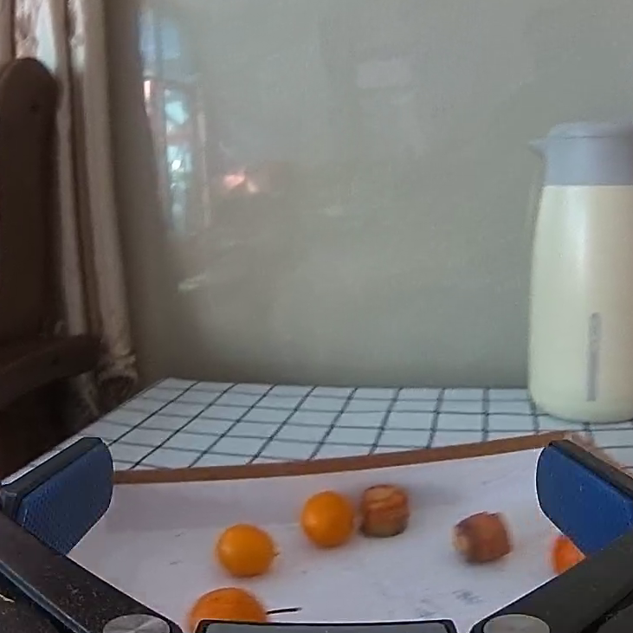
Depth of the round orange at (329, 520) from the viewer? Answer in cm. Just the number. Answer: 38.5
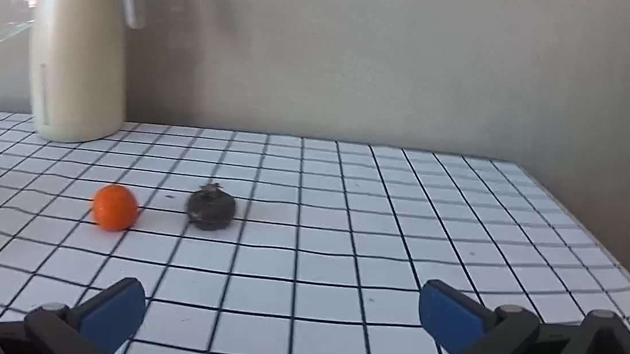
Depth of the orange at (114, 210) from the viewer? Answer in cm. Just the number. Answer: 33.3
